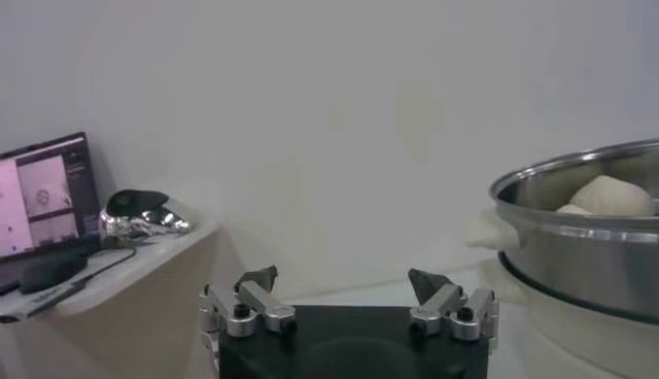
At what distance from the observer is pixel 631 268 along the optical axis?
0.22 meters

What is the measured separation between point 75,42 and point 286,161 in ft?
1.73

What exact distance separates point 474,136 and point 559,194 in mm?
250

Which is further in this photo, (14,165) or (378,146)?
(14,165)

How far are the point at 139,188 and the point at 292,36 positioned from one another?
0.47 meters

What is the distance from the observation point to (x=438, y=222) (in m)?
0.68

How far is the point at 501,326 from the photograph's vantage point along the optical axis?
484mm

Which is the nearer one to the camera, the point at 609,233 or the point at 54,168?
the point at 609,233

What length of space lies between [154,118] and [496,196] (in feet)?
2.23

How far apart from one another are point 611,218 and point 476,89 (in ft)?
1.54

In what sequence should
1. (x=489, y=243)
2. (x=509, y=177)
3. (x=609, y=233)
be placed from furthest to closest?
1. (x=509, y=177)
2. (x=489, y=243)
3. (x=609, y=233)

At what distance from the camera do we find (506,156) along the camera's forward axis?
640mm

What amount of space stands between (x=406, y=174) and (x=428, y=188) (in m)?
0.05

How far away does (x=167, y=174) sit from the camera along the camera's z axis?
2.421 ft

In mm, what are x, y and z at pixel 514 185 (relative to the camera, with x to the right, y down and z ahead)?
(217, -6, 398)

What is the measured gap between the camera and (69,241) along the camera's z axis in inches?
29.22

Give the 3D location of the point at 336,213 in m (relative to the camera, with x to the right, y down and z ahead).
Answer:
(0.011, 0.047, 0.704)

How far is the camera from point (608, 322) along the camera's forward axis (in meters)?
0.24

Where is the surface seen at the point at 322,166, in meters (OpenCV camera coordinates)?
(-0.017, -0.050, 0.692)

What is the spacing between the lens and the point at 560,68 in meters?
0.60

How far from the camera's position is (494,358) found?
0.43 m

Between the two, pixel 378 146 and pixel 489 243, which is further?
pixel 378 146

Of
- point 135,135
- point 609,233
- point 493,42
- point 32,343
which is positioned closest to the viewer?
point 609,233
